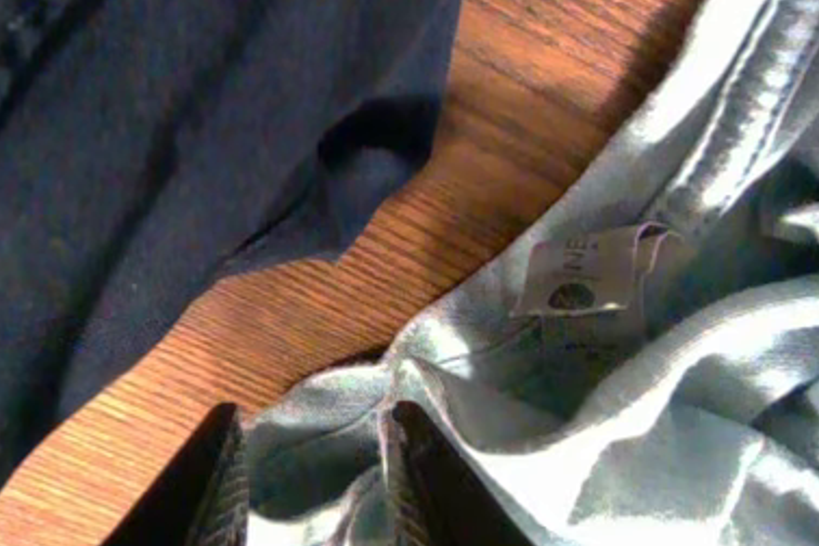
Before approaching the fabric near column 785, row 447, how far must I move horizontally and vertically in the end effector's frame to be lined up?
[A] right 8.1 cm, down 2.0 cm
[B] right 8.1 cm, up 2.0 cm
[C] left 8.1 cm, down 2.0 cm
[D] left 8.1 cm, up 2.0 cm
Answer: A
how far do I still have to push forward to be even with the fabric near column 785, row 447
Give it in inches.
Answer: 0.7 in.
